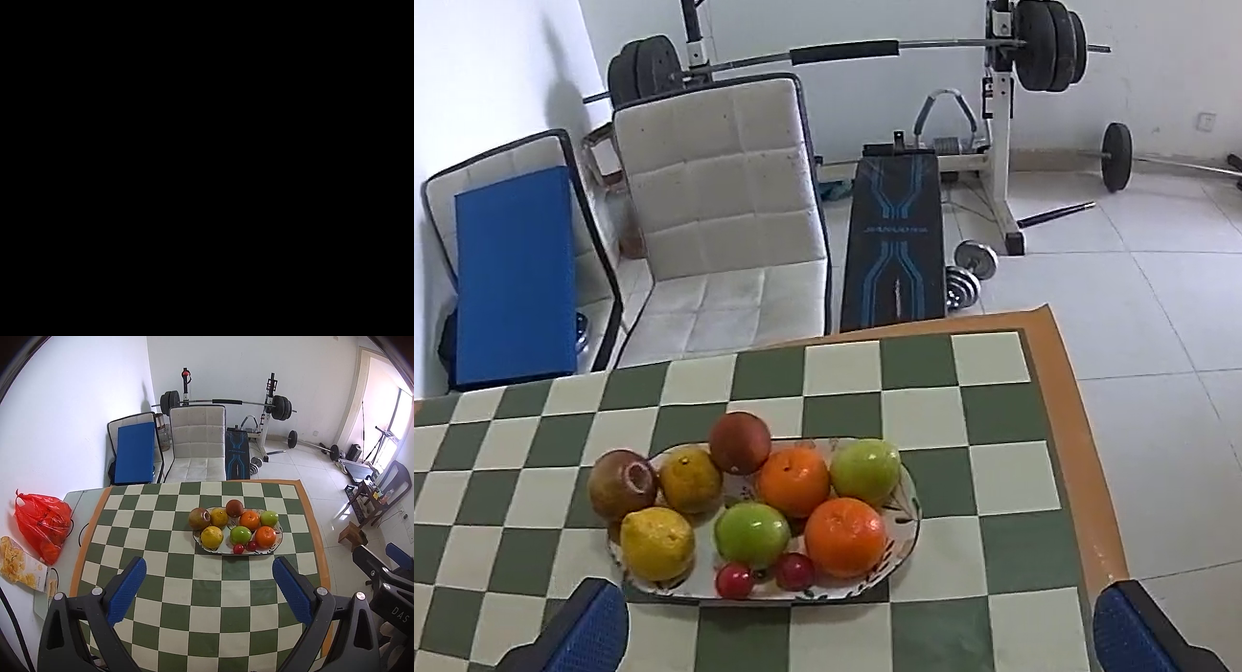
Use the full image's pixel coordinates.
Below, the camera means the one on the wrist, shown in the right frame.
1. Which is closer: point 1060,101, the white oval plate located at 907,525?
white oval plate located at 907,525
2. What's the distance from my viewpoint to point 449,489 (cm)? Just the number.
57.4
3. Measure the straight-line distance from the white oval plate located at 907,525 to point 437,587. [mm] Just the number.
491
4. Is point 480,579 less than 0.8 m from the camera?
Yes.
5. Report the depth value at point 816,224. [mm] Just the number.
1217
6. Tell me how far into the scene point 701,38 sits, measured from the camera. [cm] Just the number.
172.3
